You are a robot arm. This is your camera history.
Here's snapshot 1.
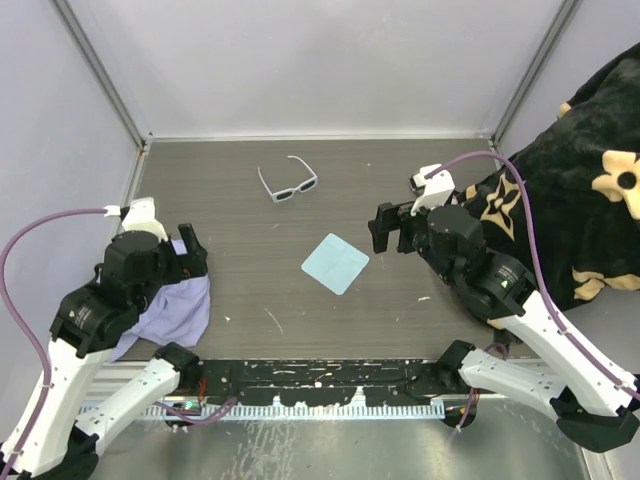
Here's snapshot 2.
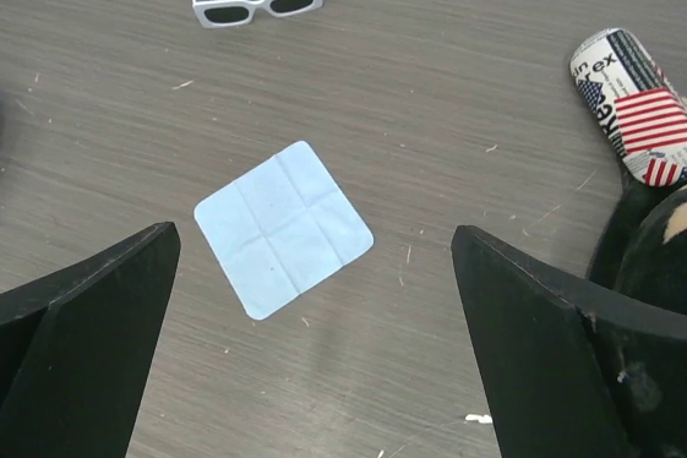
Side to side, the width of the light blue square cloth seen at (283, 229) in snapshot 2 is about 13.7 centimeters.
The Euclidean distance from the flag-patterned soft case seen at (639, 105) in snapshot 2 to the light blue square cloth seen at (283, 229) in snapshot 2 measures 34.4 centimeters.
